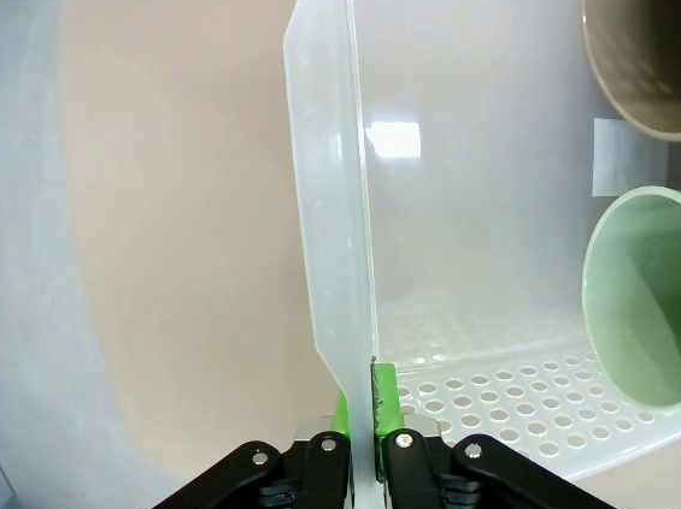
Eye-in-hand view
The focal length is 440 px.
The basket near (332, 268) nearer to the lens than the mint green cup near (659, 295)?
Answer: Yes
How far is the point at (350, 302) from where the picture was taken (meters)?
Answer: That's 0.102 meters.
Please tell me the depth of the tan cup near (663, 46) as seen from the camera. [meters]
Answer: Around 0.160 meters.
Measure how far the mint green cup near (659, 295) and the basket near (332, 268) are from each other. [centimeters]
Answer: Around 16.6 centimeters.
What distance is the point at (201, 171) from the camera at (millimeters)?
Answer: Roughly 266 millimeters.
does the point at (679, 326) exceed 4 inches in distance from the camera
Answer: Yes
